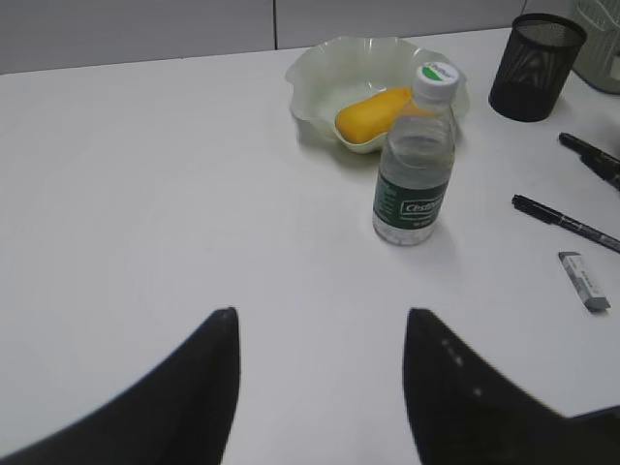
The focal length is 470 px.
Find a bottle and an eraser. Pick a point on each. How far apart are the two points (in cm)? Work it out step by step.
Bottle: pixel (415, 165), depth ~ 38.0 cm
Eraser: pixel (584, 282), depth ~ 41.3 cm
Difference across the image ~ 18.1 cm
Depth difference = 41.3 - 38.0 = 3.3 cm
Distance = sqrt(difference across the image**2 + depth difference**2) = sqrt(18.1**2 + 3.3**2) = 18.4 cm
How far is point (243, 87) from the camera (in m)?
0.631
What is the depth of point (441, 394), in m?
0.089
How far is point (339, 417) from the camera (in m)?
0.340
